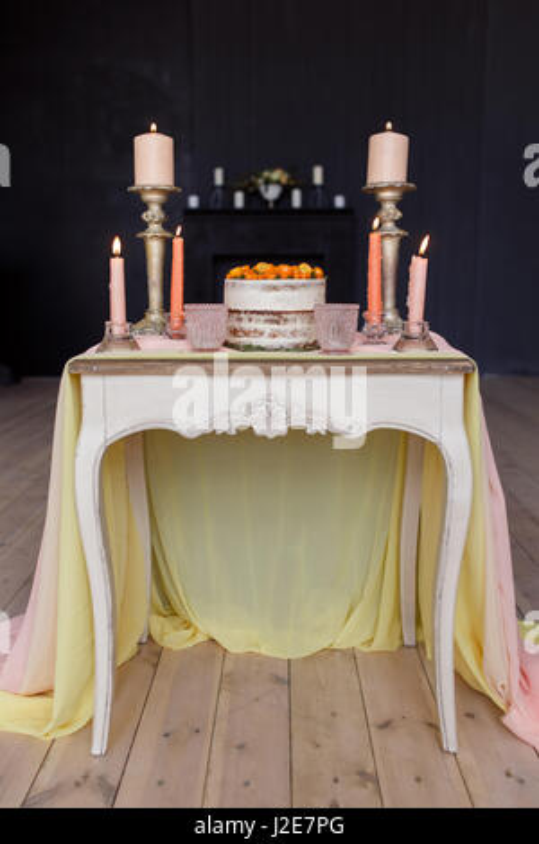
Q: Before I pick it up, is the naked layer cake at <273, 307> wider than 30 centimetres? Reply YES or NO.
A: NO.
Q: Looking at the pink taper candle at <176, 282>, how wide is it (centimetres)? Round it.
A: 2
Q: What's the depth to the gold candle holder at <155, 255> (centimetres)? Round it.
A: 256
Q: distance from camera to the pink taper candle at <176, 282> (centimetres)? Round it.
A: 235
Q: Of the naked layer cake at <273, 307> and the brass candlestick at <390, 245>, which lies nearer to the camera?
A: naked layer cake
